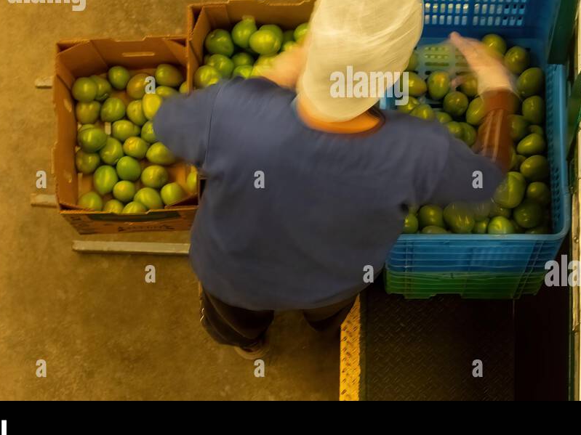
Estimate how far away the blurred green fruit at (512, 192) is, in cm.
281.2
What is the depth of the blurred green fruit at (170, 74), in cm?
344.9
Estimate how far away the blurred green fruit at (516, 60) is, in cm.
302.7
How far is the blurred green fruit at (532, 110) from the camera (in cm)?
296.9
